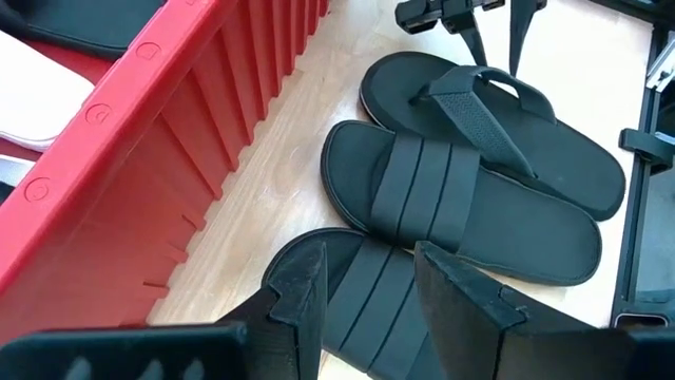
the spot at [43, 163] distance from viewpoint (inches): 5
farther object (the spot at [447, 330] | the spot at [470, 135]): spot at [470, 135]
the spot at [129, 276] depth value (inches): 8
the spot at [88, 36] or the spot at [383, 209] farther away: spot at [88, 36]
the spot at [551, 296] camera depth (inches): 12
